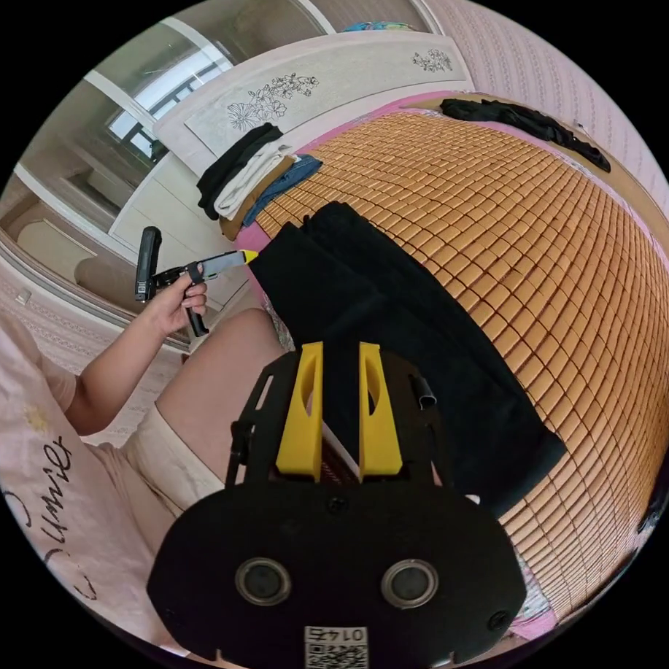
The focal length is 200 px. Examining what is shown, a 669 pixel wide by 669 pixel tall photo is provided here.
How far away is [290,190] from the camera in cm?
65.7

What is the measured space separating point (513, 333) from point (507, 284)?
0.086m

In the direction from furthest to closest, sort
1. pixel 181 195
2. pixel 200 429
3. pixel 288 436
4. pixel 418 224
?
1. pixel 181 195
2. pixel 418 224
3. pixel 200 429
4. pixel 288 436

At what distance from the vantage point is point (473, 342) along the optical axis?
0.250 metres

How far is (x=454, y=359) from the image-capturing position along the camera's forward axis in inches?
10.13

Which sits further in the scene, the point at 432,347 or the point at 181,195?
the point at 181,195

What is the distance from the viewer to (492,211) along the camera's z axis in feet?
1.009

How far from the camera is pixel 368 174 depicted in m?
0.506

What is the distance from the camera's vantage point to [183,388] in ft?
0.947

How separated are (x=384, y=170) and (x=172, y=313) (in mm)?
648

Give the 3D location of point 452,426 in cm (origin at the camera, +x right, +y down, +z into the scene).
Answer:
(15.5, 11.9, 22.5)

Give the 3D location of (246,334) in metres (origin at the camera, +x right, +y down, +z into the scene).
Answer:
(-0.171, -0.001, 0.375)

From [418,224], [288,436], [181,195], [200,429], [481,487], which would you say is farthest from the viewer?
[181,195]

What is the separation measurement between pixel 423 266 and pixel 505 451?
305 millimetres

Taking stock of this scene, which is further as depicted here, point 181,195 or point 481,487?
point 181,195

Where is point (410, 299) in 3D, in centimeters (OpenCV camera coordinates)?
(12.0, -5.6, 30.9)

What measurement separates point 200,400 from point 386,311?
0.341 metres

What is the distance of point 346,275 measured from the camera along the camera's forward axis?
36.3 cm

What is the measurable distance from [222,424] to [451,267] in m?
0.466

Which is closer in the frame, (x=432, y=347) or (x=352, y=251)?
(x=432, y=347)

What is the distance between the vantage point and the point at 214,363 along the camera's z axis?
1.067ft

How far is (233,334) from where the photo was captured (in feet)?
1.197

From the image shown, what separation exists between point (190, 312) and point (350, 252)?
0.312m
